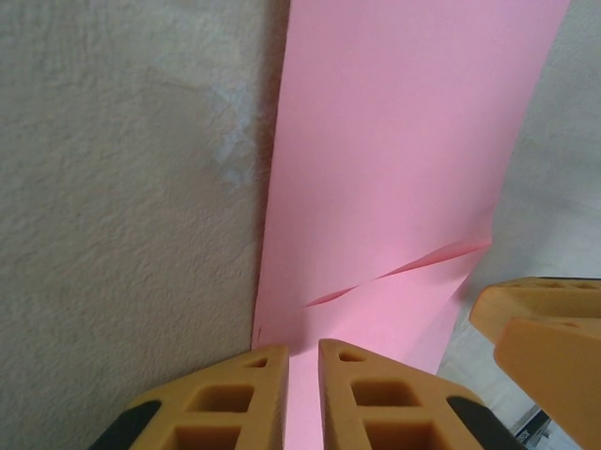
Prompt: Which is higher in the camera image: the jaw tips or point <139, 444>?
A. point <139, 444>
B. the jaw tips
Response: B

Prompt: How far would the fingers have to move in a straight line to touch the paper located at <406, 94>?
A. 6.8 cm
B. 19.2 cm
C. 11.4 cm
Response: A

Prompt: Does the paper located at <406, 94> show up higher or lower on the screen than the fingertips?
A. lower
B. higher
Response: B

